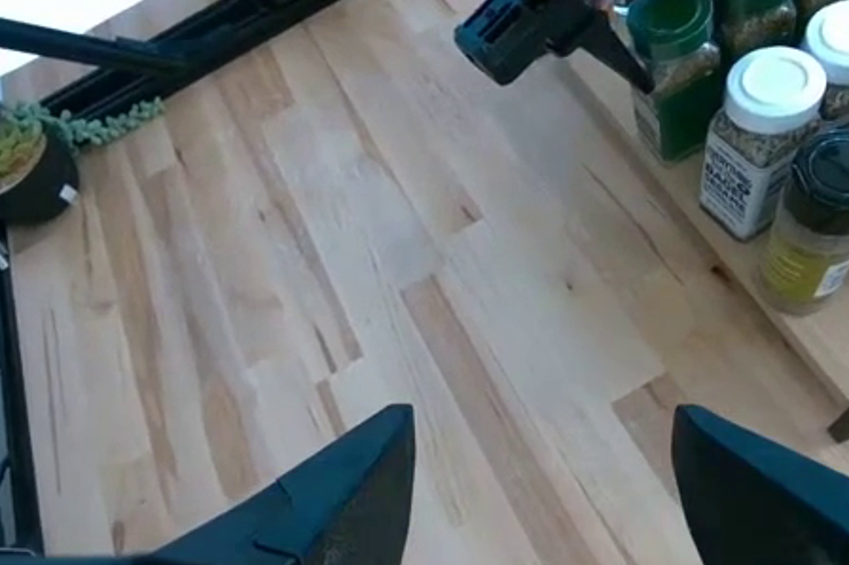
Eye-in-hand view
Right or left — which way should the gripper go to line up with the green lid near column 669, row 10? right
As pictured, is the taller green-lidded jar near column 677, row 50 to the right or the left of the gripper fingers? right
